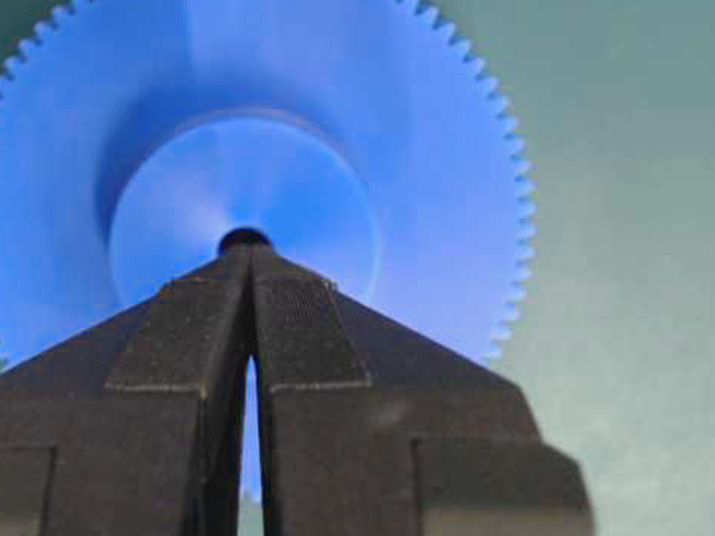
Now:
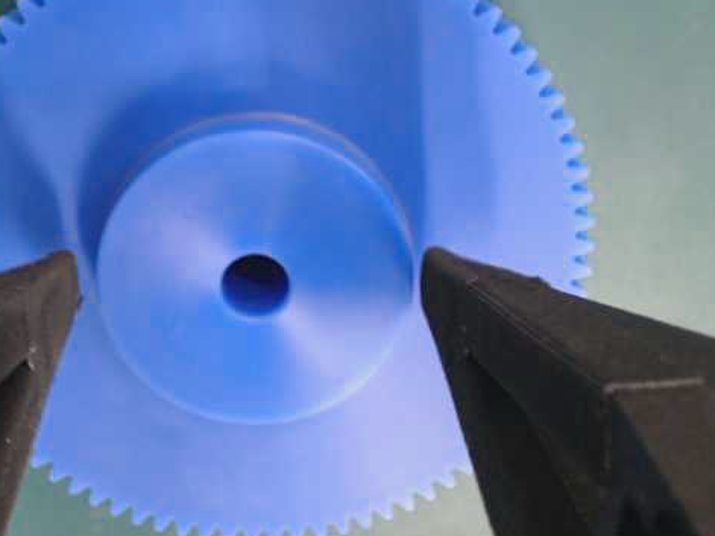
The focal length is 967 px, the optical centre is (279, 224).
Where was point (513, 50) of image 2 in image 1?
[465, 60]
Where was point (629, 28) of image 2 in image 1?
[564, 43]
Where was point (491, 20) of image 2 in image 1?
[447, 33]
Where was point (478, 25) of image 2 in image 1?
[436, 36]
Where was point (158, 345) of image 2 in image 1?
hidden
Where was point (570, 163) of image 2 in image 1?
[515, 155]
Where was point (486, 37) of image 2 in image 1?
[443, 45]
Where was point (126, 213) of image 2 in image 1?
[138, 187]
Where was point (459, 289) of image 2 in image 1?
on the gripper
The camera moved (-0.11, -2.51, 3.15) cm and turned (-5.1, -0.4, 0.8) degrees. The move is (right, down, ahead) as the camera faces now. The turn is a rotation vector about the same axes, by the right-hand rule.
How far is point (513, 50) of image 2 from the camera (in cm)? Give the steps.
Same point in image 1: (465, 60)
Lens distortion: small
Corrected for the turn = (465, 60) rotated by (5.1, 0.4, -0.8) degrees = (473, -33)
Disparity in y = -33 − 50 = -83 px
Pixels from centre = -33 − 224 = -257 px
Depth = (focal length × move down − pixels from centre × move ahead) / disparity = (967 × (-2.51) − (-257) × 3.15) / (-83) = (-2427.17 − (-809.55)) / (-83) = -1617.62 / (-83) = 19.5 cm
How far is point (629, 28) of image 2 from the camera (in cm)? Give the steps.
Same point in image 1: (564, 43)
Lens distortion: small
Corrected for the turn = (564, 43) rotated by (5.1, 0.4, -0.8) degrees = (574, -52)
Disparity in y = -52 − 28 = -80 px
Pixels from centre = -52 − 224 = -276 px
Depth = (focal length × move down − pixels from centre × move ahead) / disparity = (967 × (-2.51) − (-276) × 3.15) / (-80) = (-2427.17 − (-869.4)) / (-80) = -1557.77 / (-80) = 19.5 cm
